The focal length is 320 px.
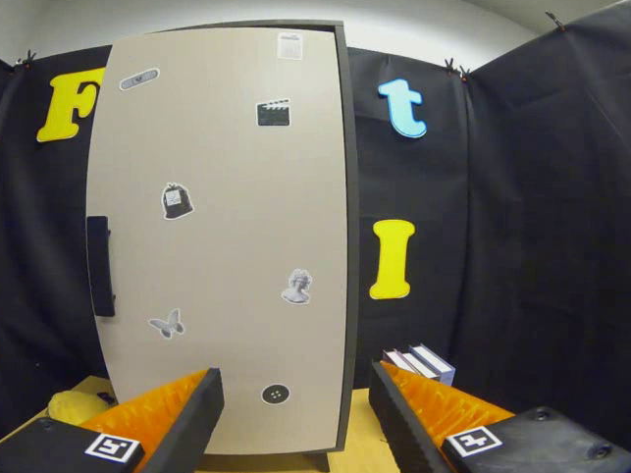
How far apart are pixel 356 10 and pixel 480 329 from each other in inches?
63.74

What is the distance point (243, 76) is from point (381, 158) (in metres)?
0.780

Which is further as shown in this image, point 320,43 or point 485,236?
point 485,236

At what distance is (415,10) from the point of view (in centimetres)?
114.6

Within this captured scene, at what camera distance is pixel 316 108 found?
39.0 centimetres

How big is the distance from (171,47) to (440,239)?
1.082m

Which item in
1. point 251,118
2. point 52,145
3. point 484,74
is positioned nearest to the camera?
point 251,118

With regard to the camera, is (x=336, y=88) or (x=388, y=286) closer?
(x=336, y=88)

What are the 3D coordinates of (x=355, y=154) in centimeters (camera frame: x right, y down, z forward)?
(5.6, -12.5, 41.2)

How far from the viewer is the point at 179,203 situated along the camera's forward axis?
1.130 ft

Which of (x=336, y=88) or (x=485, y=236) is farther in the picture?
(x=485, y=236)

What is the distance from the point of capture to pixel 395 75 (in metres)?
1.083

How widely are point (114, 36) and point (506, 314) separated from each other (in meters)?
1.861

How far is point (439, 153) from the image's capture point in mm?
1117

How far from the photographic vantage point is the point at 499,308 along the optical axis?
0.970m

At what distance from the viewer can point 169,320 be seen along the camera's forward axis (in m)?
0.345

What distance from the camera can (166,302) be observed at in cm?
34.3

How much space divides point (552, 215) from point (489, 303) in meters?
0.437

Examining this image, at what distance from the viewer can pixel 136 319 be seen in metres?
0.333

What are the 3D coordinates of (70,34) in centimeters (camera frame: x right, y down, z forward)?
(-91.2, -87.9, 67.5)

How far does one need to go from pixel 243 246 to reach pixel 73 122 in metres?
0.858

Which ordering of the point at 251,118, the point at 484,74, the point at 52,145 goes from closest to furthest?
the point at 251,118
the point at 52,145
the point at 484,74

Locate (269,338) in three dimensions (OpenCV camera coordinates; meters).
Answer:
(-0.057, 0.149, 0.382)
